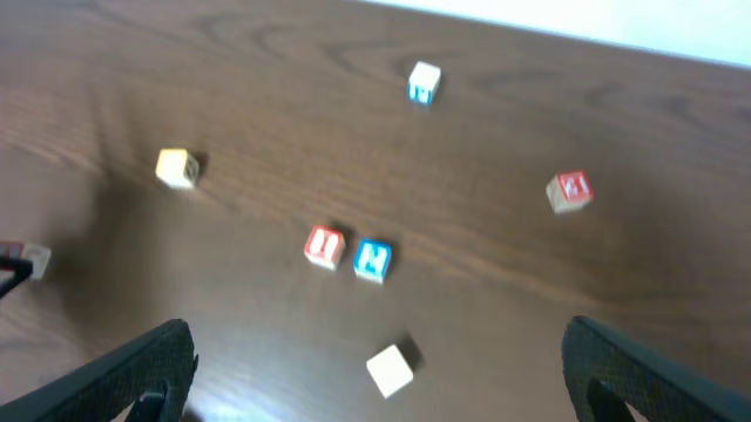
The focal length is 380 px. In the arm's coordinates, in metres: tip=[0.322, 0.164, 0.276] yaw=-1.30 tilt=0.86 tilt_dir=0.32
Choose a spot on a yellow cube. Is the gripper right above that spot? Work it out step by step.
Yellow cube: at (176, 164)
Going straight down, the gripper lands at: (391, 374)
Gap right in the image ~ -0.231 m
Gap up in the image ~ 0.208 m
Image right, in the arm's axes = (cos(yaw), sin(yaw)) = (cos(-1.30), sin(-1.30)) = (0.267, -0.964)
Image up, in the arm's axes = (-sin(yaw), cos(yaw)) = (0.964, 0.267)
Move = gap right * image right + gap up * image up = -0.231 * (0.267, -0.964) + 0.208 * (0.964, 0.267) = (0.139, 0.278) m
Goal = tip + move = (0.322, 0.164) + (0.139, 0.278) = (0.461, 0.442) m
Length of the move = sqrt(0.139**2 + 0.278**2) = 0.311 m
Lined up (within 0.02 m)? 0.311 >= 0.02, so no
